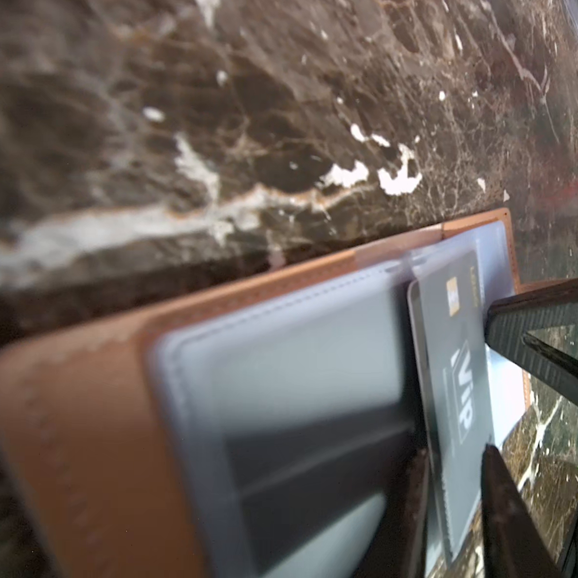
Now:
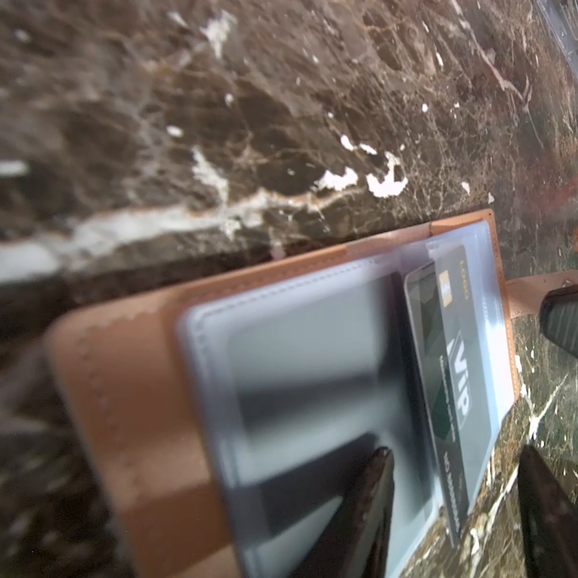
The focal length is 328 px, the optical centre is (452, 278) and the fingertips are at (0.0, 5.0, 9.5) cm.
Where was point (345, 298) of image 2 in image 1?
[353, 312]
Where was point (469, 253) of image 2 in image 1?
[481, 257]
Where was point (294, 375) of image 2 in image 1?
[297, 410]
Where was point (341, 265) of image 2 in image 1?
[348, 275]
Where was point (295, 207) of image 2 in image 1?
[297, 206]
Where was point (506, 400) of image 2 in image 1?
[517, 410]
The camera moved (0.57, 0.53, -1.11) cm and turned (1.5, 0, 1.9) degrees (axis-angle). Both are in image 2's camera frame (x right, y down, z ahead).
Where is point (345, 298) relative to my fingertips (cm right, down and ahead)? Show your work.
Match in image 1: (353, 312)
Lens distortion: small
Without the rotation = (353, 312) rotated by (-1.5, 0, -1.9) degrees = (354, 324)
Shift in y = 324 − 298 = 26 px
Pixels from centre = 324 − 278 = 46 px
Depth = (focal length × move down − pixels from centre × move ahead) ÷ shift = (328 × 0.53 − 46 × (-1.11)) ÷ 26 = (173.84 − (-51.06)) ÷ 26 = 224.9 ÷ 26 = 8.7 cm
Right of the camera = (x − centre x) × depth ÷ focal length = (345 − 452) × 8.7 ÷ 328 = -2.8 cm
Down from the camera = (y − centre y) × depth ÷ focal length = (298 − 278) × 8.7 ÷ 328 = 0.5 cm
Offset = (right, down, depth) − fingertips = (-2.8, 0.5, 8.7) − (0.0, 5.0, 9.5) = (-2.8, -4.5, -0.8) cm
Between the fingers? no
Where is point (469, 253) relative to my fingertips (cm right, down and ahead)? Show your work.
Match in image 1: (481, 257)
Lens distortion: small
Without the rotation = (481, 257) rotated by (-1.5, 0, -1.9) degrees = (480, 265)
Shift in y = 265 − 253 = 12 px
Pixels from centre = 265 − 278 = -13 px
Depth = (focal length × move down − pixels from centre × move ahead) ÷ shift = (328 × 0.53 − (-13) × (-1.11)) ÷ 12 = (173.84 − 14.43) ÷ 12 = 159.41 ÷ 12 = 13.3 cm
Right of the camera = (x − centre x) × depth ÷ focal length = (469 − 452) × 13.3 ÷ 328 = 0.7 cm
Down from the camera = (y − centre y) × depth ÷ focal length = (253 − 278) × 13.3 ÷ 328 = -1.0 cm
Offset = (right, down, depth) − fingertips = (0.7, -1.0, 13.3) − (0.0, 5.0, 9.5) = (0.7, -6.0, 3.8) cm
Between the fingers? no
